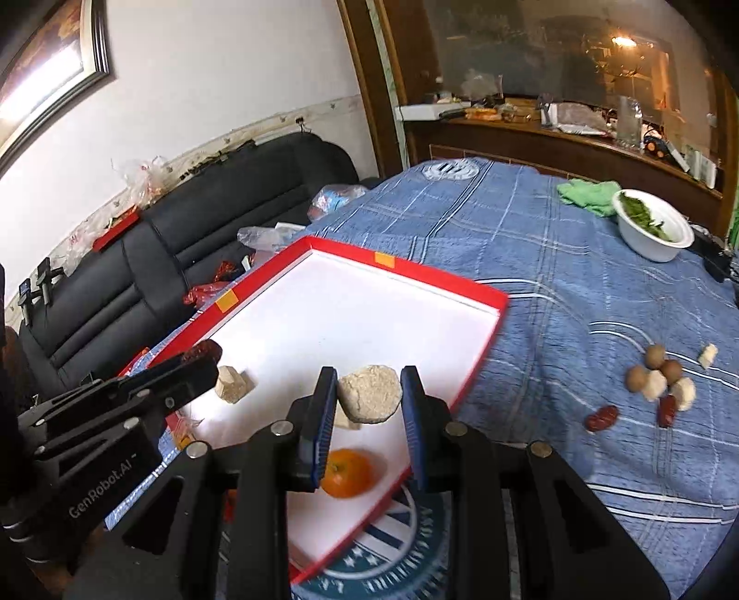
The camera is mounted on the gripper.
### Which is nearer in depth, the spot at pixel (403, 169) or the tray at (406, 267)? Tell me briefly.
Looks like the tray at (406, 267).

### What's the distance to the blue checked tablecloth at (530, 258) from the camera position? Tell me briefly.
It's 274 millimeters away.

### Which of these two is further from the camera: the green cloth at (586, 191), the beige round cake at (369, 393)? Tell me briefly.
The green cloth is the farther one.

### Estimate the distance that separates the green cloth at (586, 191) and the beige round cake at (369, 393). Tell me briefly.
The distance is about 502 millimeters.

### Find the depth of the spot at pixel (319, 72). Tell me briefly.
I'd estimate 1039 millimeters.

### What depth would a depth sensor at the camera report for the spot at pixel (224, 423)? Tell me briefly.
That's 191 millimeters.

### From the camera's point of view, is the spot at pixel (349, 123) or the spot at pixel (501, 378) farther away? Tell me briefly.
I'd go with the spot at pixel (349, 123).

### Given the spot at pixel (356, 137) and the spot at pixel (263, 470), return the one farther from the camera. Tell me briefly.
That would be the spot at pixel (356, 137).

